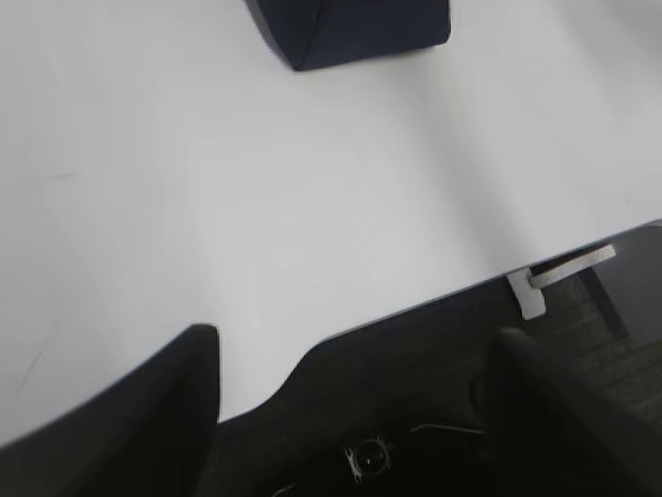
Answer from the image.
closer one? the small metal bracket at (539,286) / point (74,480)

point (74,480)

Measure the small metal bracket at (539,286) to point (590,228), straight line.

75.0cm

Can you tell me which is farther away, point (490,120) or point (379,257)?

point (490,120)

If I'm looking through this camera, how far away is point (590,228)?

45.2cm

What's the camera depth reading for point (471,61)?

48.5cm

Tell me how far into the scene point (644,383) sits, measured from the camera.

118.2cm

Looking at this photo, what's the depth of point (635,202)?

46.9cm

